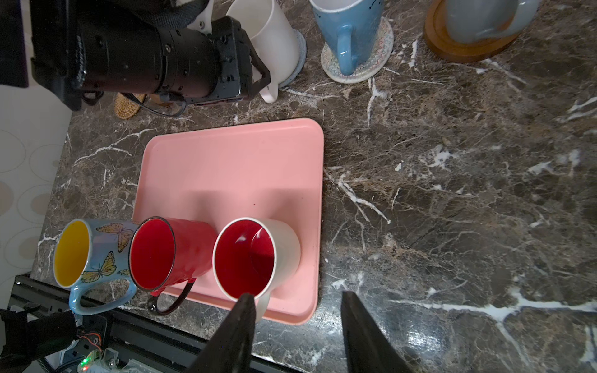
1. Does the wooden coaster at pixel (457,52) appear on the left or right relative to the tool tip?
Should be right.
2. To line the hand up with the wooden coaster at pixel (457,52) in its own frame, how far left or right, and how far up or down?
The gripper should go 7.9 inches right and 4.3 inches up.
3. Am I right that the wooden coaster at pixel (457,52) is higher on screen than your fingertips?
Yes.
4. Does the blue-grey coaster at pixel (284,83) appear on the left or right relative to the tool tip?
Should be left.
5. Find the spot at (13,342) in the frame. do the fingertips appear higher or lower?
The fingertips are higher in the frame.
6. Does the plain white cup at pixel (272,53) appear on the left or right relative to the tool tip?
Should be left.
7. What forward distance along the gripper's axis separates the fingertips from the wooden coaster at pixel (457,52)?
9.3 inches ahead.
